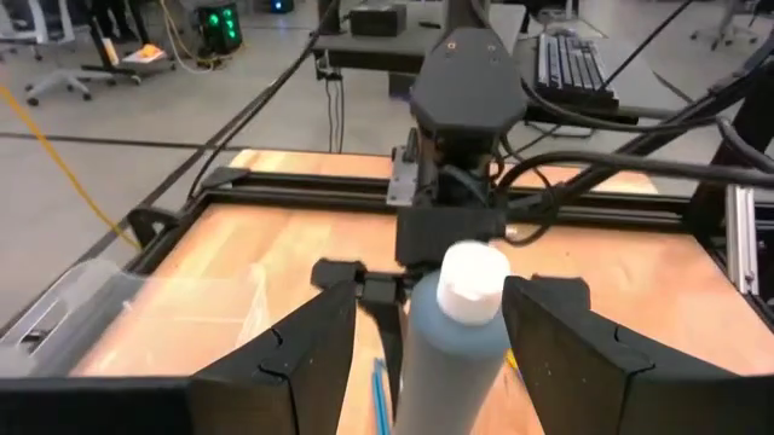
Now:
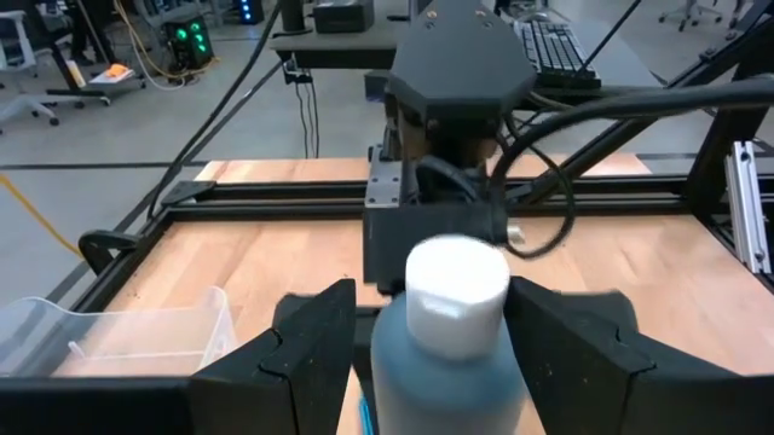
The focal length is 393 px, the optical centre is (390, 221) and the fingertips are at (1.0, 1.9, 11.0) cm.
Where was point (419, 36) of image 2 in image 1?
[438, 65]
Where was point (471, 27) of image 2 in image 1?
[481, 61]
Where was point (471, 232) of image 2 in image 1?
[478, 232]
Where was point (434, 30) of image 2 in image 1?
[451, 61]
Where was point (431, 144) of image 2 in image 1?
[442, 154]
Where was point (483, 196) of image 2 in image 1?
[490, 204]
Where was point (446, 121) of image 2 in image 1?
[453, 139]
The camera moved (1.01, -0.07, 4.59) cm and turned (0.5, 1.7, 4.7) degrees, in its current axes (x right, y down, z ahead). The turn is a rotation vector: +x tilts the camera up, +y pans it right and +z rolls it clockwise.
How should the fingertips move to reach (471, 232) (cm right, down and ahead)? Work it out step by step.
In image 1: (478, 232)
Lens distortion: small
Corrected for the turn = (478, 232) rotated by (-0.5, -1.7, -4.7) degrees = (467, 229)
Parallax in x = 467 - 471 = -4 px, too small to triangulate
Depth by eye: about 15.5 cm
Right of the camera = (x - centre x) * depth / focal length = (471 - 390) * 15.5 / 393 = 3.2 cm
Down from the camera = (y - centre y) * depth / focal length = (232 - 221) * 15.5 / 393 = 0.4 cm
From the fingertips = (right, down, depth) - fingertips = (3.2, 0.4, 15.5) - (1.0, 1.9, 11.0) = (2.2, -1.5, 4.5) cm
Between the fingers? no
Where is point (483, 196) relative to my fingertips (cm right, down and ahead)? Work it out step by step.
In image 1: (490, 204)
Lens distortion: small
Corrected for the turn = (490, 204) rotated by (-0.5, -1.7, -4.7) degrees = (476, 200)
Parallax in x = 476 - 483 = -7 px, too small to triangulate
Depth by eye: about 17.2 cm
Right of the camera = (x - centre x) * depth / focal length = (483 - 390) * 17.2 / 393 = 4.1 cm
Down from the camera = (y - centre y) * depth / focal length = (196 - 221) * 17.2 / 393 = -1.1 cm
From the fingertips = (right, down, depth) - fingertips = (4.1, -1.1, 17.2) - (1.0, 1.9, 11.0) = (3.1, -3.0, 6.2) cm
Between the fingers? no
